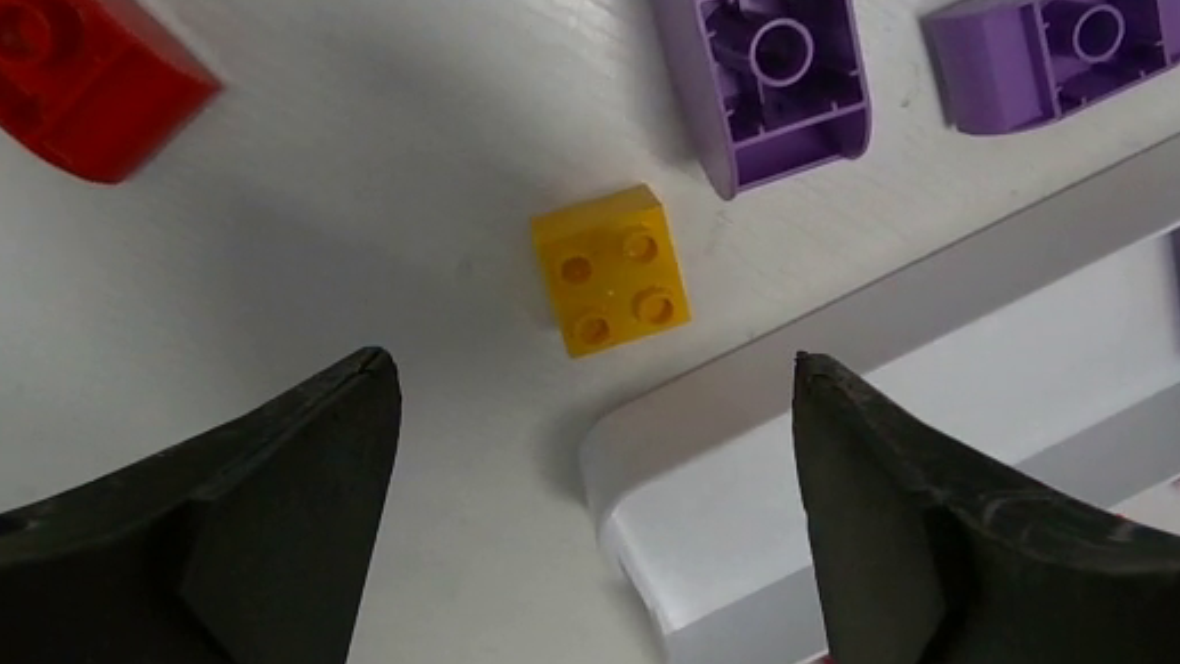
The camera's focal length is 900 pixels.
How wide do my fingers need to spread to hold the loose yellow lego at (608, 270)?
about 3.1 centimetres
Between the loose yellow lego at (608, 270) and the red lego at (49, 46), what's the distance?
about 12.3 centimetres
